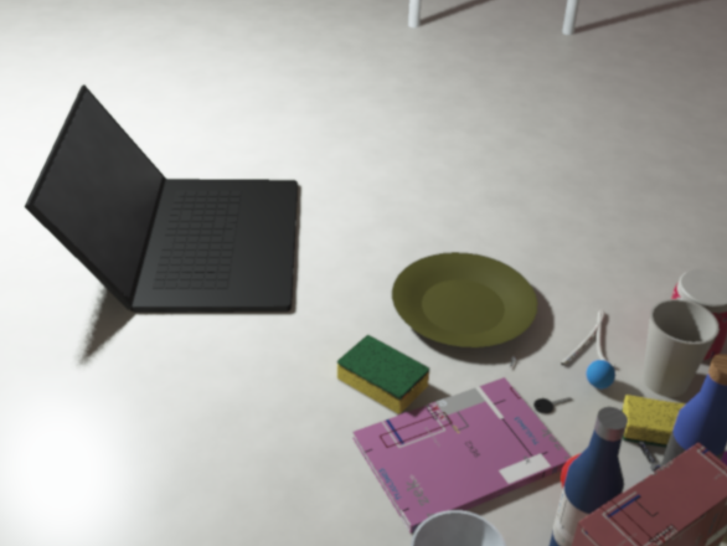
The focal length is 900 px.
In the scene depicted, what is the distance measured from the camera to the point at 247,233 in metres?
1.48

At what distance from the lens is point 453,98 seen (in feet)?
6.23

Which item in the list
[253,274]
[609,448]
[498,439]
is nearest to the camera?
[609,448]

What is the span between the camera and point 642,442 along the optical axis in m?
1.16

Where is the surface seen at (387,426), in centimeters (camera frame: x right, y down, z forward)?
(3.1, 19.7, 116.8)

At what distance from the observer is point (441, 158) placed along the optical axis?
1709 mm

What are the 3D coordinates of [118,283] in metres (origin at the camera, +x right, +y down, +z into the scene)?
(-0.356, 0.015, 1.330)

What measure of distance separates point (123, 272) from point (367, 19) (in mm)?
1121

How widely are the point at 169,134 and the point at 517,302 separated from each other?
783mm

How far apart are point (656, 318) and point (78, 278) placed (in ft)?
2.82

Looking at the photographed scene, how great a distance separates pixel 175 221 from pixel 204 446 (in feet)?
1.56

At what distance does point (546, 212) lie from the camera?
157.6 cm

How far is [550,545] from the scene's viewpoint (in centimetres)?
103.0

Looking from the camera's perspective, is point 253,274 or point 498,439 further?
point 253,274

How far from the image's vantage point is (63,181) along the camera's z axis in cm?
131.6

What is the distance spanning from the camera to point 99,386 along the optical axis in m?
1.23

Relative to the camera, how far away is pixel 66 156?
1.35 m

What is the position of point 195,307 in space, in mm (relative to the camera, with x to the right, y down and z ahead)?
(-247, 50, 1341)

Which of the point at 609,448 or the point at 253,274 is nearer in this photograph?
the point at 609,448

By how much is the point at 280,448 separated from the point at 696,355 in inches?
21.79

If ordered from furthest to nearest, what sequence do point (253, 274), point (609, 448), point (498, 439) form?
point (253, 274) → point (498, 439) → point (609, 448)

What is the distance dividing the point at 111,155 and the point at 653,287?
0.90m
